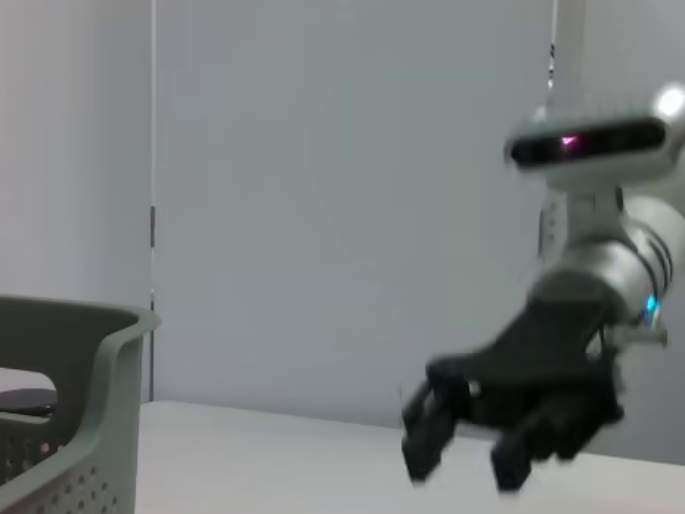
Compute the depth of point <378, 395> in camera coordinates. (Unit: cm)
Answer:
Roughly 92.0 cm from the viewpoint.
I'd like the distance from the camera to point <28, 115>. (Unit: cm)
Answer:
71.3 cm or so.
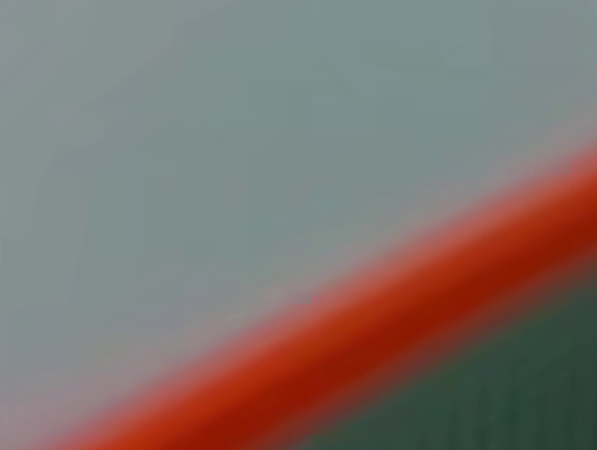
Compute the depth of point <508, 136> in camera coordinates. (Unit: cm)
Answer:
Roughly 29.2 cm from the viewpoint.
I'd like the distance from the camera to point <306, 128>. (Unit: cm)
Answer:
25.3 cm or so.
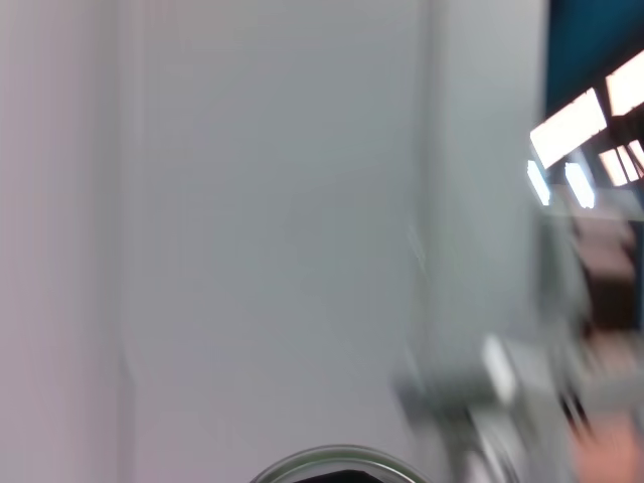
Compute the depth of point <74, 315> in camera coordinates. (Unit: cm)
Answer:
Roughly 70.8 cm from the viewpoint.
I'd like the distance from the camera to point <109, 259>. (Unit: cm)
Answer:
73.7 cm or so.
